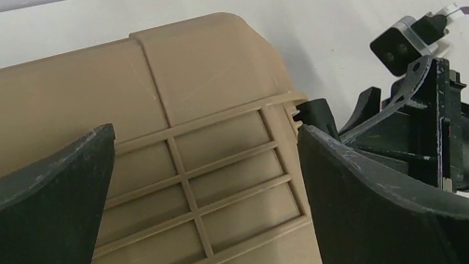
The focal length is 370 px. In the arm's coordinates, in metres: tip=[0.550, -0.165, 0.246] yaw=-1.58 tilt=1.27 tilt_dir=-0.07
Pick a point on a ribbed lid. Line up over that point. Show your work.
Ribbed lid: at (189, 173)
Where the gripper would land: (199, 142)
Error right in the image ≈ -0.004 m
Error up in the image ≈ -0.013 m
Image right, in the arm's axes = (cos(yaw), sin(yaw)) = (cos(-1.58), sin(-1.58)) = (-0.009, -1.000)
Image up, in the arm's axes = (-sin(yaw), cos(yaw)) = (1.000, -0.009)
Move = error right × image right + error up × image up = -0.004 × (-0.009, -1.000) + (-0.013) × (1.000, -0.009) = (-0.013, 0.004) m
Goal = tip + move = (0.550, -0.165) + (-0.013, 0.004) = (0.537, -0.161) m
Distance to move = √((-0.013)² + 0.004²) = 0.014 m
Lined up before moving (within 0.02 m)? 0.014 < 0.02, so yes
